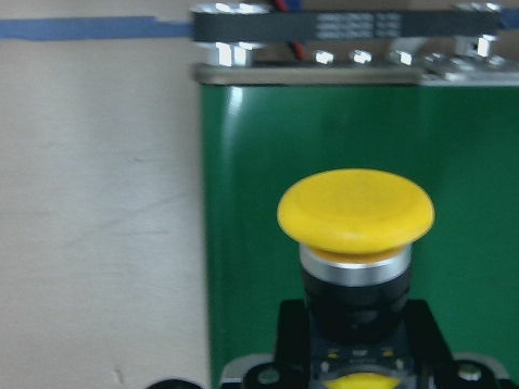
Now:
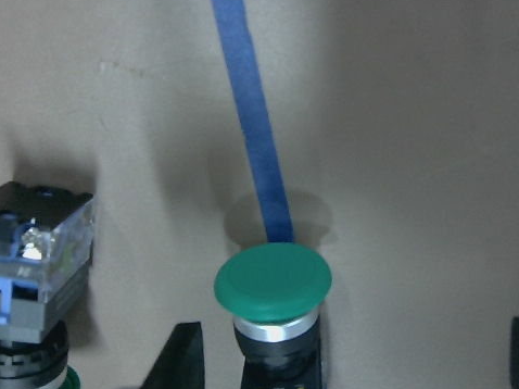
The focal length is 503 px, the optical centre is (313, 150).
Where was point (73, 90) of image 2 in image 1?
out of view
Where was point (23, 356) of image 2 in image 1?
out of view
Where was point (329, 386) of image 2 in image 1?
out of view
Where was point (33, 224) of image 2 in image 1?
out of view
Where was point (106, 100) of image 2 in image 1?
out of view
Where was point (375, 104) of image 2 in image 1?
out of view
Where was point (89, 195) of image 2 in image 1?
out of view
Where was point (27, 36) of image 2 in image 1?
out of view
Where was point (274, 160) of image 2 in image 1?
out of view
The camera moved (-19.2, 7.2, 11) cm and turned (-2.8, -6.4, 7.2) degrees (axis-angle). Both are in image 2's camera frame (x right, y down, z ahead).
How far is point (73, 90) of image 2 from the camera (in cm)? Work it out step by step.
Match in image 1: out of view, so can't triangulate
Depth ≈ 16.6 cm
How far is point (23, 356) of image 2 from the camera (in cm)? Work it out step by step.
Match in image 1: out of view, so can't triangulate
Depth ≈ 16.6 cm
